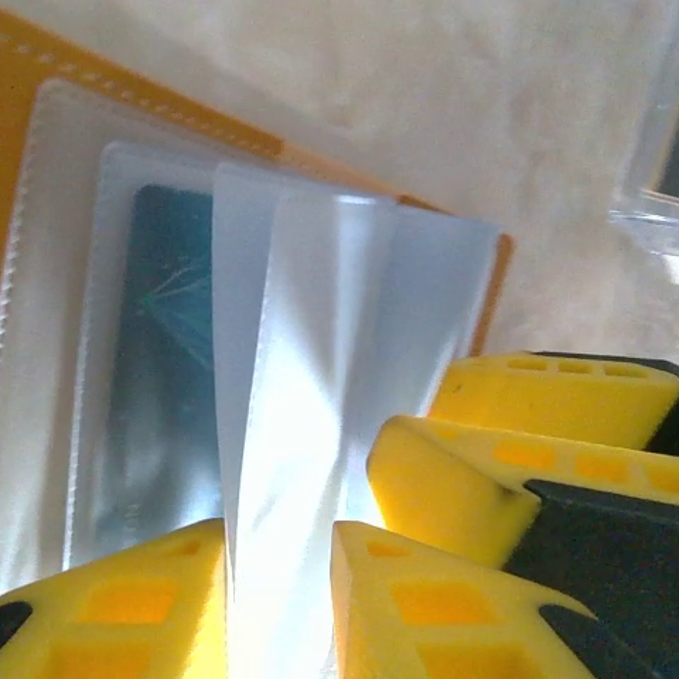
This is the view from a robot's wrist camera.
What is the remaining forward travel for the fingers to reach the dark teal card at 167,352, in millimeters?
approximately 23 mm
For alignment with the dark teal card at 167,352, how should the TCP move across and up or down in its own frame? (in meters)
left: 0.022 m, up: 0.025 m
